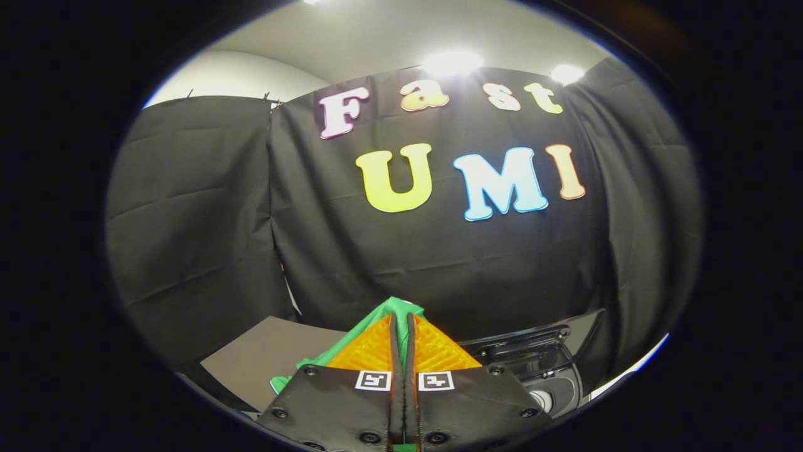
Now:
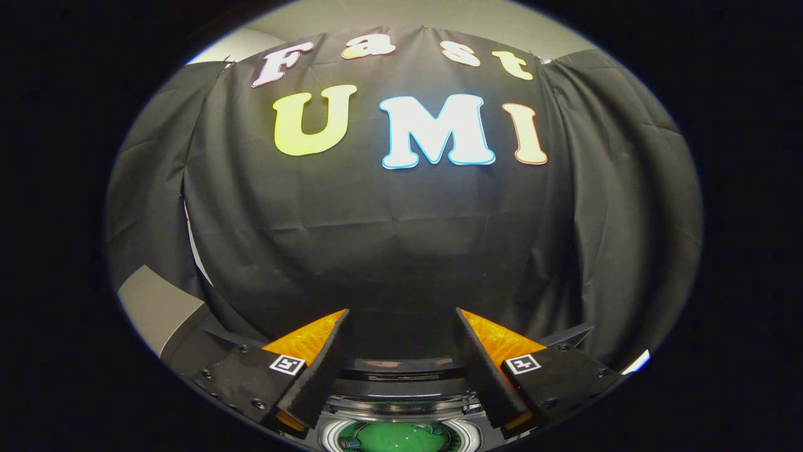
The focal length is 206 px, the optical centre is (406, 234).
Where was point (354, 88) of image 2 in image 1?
[428, 147]
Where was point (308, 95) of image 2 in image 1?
[389, 154]
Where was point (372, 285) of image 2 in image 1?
[462, 310]
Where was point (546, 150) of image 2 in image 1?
[583, 183]
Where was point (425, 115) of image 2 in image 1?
[492, 172]
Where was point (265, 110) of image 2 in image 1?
[348, 166]
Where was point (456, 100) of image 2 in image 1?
[513, 154]
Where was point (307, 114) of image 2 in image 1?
[393, 173]
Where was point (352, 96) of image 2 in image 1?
[428, 156]
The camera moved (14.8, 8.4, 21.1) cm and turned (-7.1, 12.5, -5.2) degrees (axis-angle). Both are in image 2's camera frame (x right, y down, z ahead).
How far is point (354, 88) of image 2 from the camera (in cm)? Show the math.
Match in image 1: (428, 147)
Lens distortion: too large to triangulate
Depth by eye: about 54.3 cm
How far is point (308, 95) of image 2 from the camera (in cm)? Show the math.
Match in image 1: (389, 154)
Lens distortion: too large to triangulate
Depth by eye: about 52.8 cm
